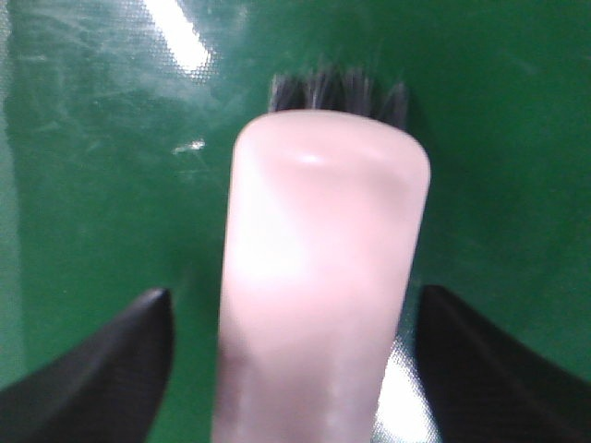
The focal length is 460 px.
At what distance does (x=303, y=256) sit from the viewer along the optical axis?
0.090m

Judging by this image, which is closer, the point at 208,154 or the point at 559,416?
the point at 559,416

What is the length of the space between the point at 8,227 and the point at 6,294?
2.7 centimetres

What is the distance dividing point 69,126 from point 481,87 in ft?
0.413

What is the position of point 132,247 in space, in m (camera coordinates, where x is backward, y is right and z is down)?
(-0.157, -0.056, 0.014)

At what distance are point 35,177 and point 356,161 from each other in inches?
4.60

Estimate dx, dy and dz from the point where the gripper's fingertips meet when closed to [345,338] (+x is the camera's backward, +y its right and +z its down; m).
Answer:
(0.025, 0.010, -0.002)

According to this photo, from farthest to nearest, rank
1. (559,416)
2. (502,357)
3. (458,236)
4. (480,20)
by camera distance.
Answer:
1. (458,236)
2. (480,20)
3. (502,357)
4. (559,416)

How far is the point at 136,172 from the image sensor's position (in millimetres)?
148

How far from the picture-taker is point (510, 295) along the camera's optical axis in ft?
0.516

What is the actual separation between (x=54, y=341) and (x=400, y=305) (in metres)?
0.137

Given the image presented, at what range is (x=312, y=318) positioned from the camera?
94mm

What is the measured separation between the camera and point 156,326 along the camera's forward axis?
104 millimetres

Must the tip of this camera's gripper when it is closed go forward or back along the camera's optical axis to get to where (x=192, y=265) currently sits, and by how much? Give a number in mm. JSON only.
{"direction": "forward", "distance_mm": 38}

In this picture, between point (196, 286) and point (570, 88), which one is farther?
point (196, 286)

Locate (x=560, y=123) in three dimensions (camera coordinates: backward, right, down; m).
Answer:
(-0.137, 0.078, -0.025)

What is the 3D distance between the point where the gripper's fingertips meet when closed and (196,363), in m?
0.070

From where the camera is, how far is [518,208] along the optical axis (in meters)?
0.146

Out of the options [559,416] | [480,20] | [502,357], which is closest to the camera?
[559,416]

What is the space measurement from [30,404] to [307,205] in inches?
2.15

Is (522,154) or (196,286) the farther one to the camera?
(196,286)

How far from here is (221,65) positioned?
0.135 meters

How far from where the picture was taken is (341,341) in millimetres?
96

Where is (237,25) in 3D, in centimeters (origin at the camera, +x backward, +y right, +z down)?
(-13.1, -1.7, -5.2)

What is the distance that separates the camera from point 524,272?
0.154 m

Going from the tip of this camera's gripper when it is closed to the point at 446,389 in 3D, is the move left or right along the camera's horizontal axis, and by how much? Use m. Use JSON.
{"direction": "right", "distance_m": 0.031}

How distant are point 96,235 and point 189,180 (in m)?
0.039
